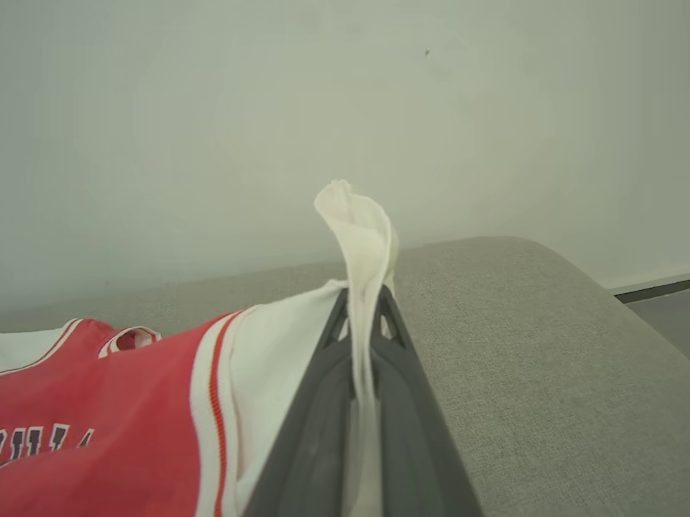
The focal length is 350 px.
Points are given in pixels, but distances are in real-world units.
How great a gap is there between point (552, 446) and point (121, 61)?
0.56 metres

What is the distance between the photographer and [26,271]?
528mm

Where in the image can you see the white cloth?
(363, 237)

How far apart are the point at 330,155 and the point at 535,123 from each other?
1.053 ft

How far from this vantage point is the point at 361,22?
1.449 feet

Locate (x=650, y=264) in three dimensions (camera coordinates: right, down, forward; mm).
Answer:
(707, 11, 743)

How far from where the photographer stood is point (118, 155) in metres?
0.47

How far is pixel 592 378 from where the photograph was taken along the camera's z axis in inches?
9.80

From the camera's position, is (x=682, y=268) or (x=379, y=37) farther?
(x=682, y=268)

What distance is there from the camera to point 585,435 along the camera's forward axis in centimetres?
21.1

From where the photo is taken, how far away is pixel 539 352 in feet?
0.90

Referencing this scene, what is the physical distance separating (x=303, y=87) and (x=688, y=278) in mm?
1031

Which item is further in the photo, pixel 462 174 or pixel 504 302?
pixel 462 174

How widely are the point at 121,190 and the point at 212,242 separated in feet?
0.42

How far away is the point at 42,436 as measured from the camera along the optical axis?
253 mm

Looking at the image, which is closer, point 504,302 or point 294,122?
point 504,302

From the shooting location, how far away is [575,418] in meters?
0.22

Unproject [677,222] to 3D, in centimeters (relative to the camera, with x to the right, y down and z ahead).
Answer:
(71.7, -8.1, 68.9)
